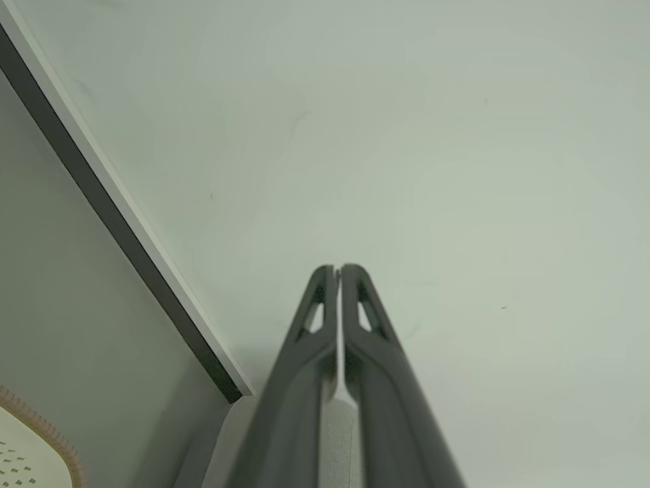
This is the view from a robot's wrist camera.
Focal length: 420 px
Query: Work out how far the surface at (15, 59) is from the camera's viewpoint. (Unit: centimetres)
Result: around 54.6 centimetres
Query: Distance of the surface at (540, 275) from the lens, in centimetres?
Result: around 66.2 centimetres
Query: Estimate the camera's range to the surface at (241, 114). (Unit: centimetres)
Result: around 56.6 centimetres
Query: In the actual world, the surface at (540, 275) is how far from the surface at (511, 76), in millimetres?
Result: around 322 millimetres
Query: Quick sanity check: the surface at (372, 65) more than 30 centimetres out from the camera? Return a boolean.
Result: true
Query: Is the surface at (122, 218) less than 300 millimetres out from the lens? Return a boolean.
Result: false
